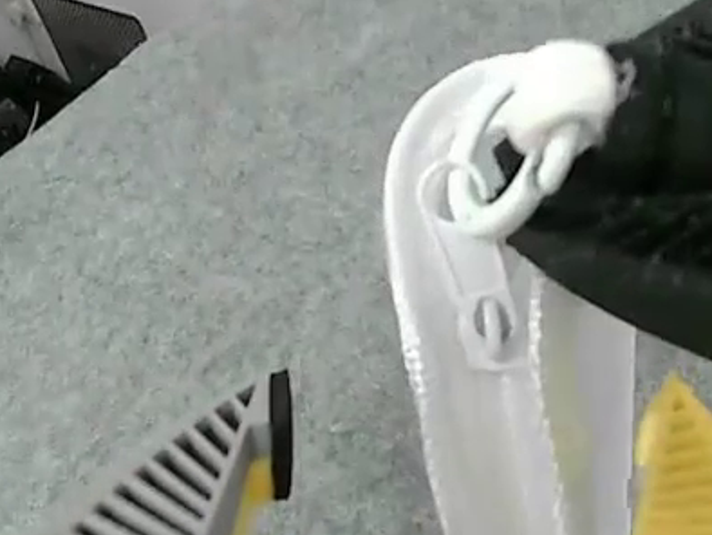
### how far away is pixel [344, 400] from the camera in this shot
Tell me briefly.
I'd estimate 15.6 inches.

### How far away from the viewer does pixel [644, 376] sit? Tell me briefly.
About 14.7 inches from the camera.

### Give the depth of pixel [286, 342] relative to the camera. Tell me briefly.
Somewhere near 16.9 inches.

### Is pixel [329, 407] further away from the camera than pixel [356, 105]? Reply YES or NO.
NO.

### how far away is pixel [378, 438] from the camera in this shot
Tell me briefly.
Close to 14.9 inches.

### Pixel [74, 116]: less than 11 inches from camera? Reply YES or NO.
NO.

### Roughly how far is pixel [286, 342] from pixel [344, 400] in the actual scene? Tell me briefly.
~2.0 inches

